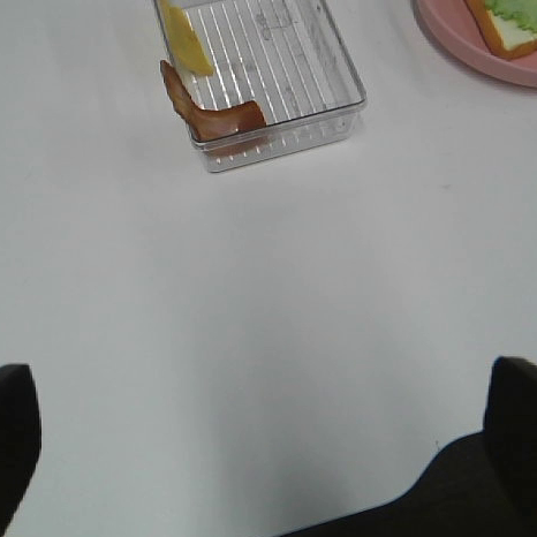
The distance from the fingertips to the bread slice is 44.0 cm.
